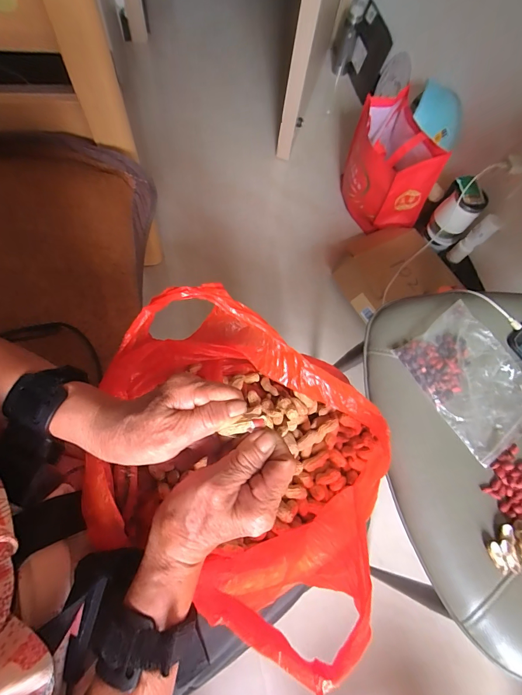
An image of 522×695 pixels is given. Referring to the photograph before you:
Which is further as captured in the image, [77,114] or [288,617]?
[288,617]

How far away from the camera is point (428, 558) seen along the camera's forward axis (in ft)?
1.332

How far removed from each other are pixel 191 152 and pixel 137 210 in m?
0.915

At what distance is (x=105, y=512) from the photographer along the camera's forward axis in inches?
10.28

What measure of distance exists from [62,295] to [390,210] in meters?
0.909

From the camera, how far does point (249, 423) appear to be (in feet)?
0.791

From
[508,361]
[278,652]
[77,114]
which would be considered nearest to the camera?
[278,652]

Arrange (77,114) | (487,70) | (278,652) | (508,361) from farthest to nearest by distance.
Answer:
(487,70), (77,114), (508,361), (278,652)

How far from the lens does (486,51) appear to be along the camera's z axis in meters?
0.931

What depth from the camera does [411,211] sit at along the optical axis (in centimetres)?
98.6

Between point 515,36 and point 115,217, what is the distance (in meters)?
1.152

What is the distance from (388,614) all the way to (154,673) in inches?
29.06

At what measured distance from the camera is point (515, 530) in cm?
38.1

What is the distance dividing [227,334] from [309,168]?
1039 millimetres

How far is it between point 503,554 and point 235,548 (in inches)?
12.39

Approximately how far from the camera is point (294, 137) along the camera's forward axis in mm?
1155

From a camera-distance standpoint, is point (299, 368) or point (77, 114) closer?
point (299, 368)

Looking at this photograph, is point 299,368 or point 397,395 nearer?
point 299,368

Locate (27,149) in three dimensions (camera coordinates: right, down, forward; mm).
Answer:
(-435, -368, 607)

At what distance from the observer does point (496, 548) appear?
0.379 meters

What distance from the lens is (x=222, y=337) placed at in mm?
375

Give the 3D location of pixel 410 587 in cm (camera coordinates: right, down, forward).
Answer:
(25.2, 40.4, 54.8)

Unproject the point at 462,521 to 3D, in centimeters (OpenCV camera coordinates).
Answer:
(24.8, 21.5, 40.2)
